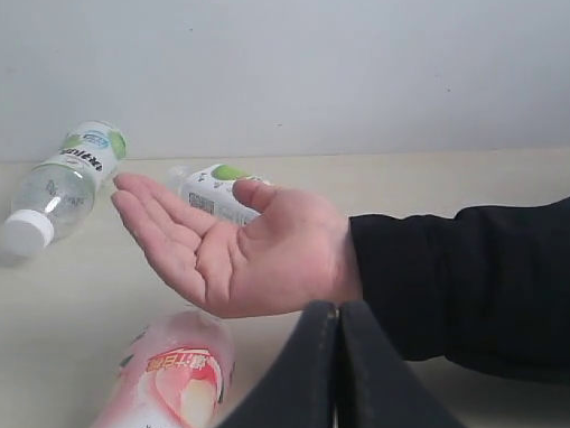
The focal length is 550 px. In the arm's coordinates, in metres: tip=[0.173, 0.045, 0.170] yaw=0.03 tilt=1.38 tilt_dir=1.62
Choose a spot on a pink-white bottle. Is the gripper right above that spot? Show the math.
Pink-white bottle: at (156, 400)
Where the gripper would land: below the picture
Offset right in the picture ≈ -0.104 m
Offset up in the picture ≈ 0.108 m
Picture right, in the arm's axes = (cos(yaw), sin(yaw)) = (cos(0.03), sin(0.03)) = (1.000, 0.030)
Picture up, in the arm's axes = (-sin(yaw), cos(yaw)) = (-0.030, 1.000)
Move = offset right × picture right + offset up × picture up = -0.104 × (1.000, 0.030) + 0.108 × (-0.030, 1.000) = (-0.107, 0.105) m
New position = tip + move = (0.173, 0.045) + (-0.107, 0.105) = (0.066, 0.150) m
Distance to move = √((-0.107)² + 0.105²) = 0.150 m
Lined up (within 0.02 m)? 0.150 ≥ 0.02, so no
